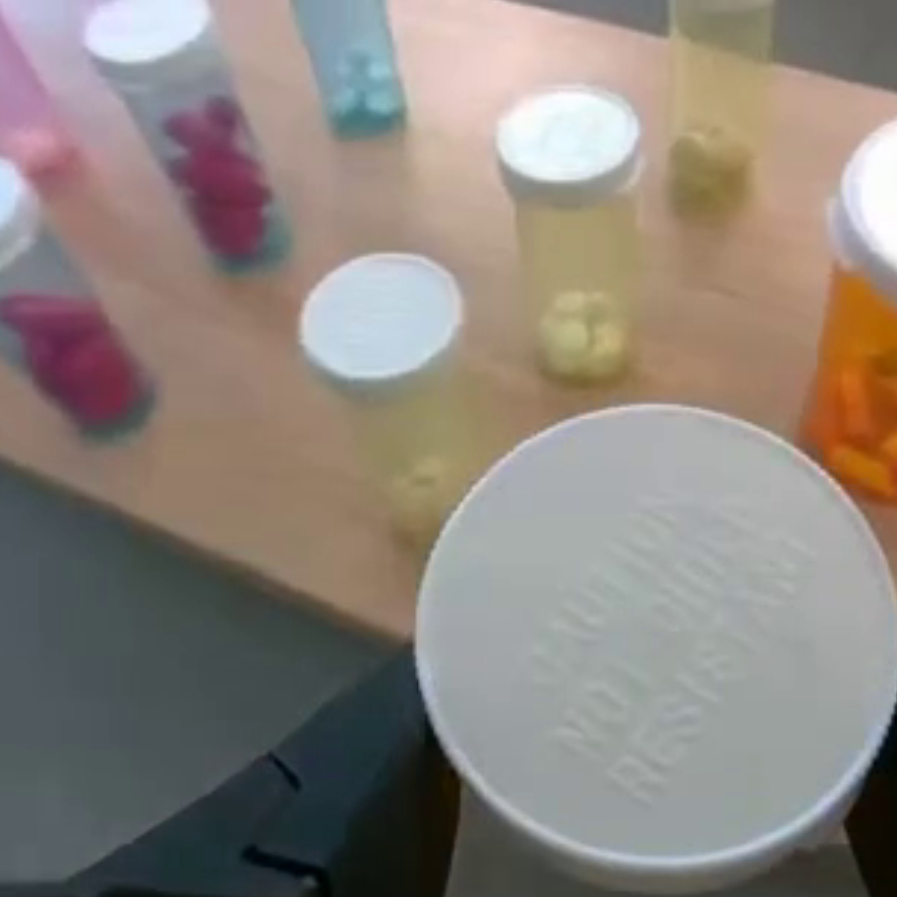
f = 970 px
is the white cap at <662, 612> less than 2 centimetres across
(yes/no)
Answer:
No.
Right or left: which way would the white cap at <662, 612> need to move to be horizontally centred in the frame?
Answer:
left
